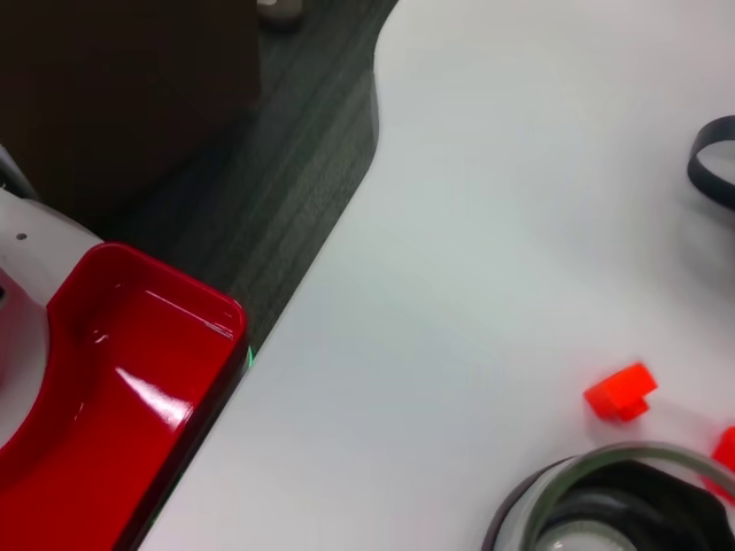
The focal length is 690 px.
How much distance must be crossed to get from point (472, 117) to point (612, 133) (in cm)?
5.3

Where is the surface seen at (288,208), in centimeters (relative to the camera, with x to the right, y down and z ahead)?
(-9.1, -7.3, 73.6)

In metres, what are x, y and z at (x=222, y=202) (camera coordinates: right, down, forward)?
(-0.161, -0.079, 0.734)

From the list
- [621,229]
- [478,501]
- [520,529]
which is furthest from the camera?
[621,229]

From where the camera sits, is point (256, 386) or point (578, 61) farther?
point (578, 61)

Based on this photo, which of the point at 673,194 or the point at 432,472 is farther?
the point at 673,194

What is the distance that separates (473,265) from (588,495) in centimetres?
8.0

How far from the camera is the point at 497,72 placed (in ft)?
0.874

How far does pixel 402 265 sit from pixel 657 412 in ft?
0.309

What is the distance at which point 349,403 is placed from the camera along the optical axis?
0.216 metres

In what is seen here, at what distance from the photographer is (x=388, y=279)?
0.231m

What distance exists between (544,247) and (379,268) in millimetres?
58

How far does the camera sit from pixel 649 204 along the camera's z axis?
0.251m

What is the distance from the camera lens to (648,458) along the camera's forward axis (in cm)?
19.7

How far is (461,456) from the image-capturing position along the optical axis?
21.3 centimetres

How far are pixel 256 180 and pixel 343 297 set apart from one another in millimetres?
544

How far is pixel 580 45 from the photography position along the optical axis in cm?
27.5

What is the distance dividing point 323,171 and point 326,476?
1.891 feet

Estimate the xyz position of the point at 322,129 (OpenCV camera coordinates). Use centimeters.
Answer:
(-5.9, -16.6, 77.7)

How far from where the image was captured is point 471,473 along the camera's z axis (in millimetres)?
212

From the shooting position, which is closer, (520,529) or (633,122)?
(520,529)

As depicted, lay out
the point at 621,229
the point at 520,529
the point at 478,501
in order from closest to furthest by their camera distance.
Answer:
1. the point at 520,529
2. the point at 478,501
3. the point at 621,229

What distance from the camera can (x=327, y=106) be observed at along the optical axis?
0.789 meters
